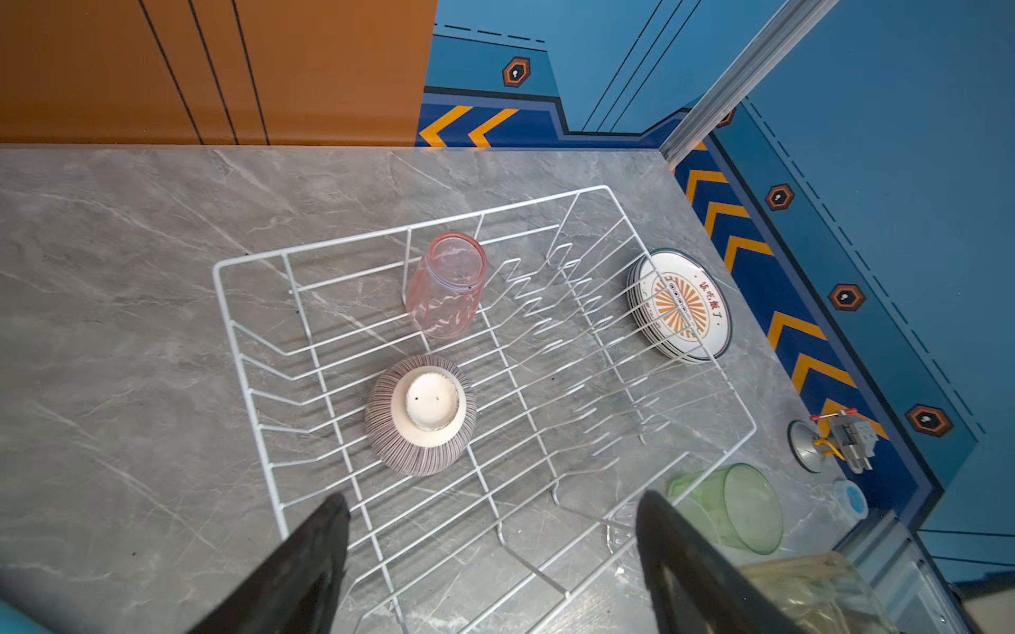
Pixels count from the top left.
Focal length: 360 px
Q1. Looking at the striped bowl, how wide is it?
1) 6.6 cm
2) 10.1 cm
3) 15.4 cm
A1. 2

Q2. How much distance separates the camera from the pink tumbler?
1) 54.3 cm
2) 86.9 cm
3) 33.9 cm
4) 139.1 cm
A2. 3

Q3. what is distance of the striped bowl to the camera
1) 22.0 cm
2) 31.7 cm
A3. 2

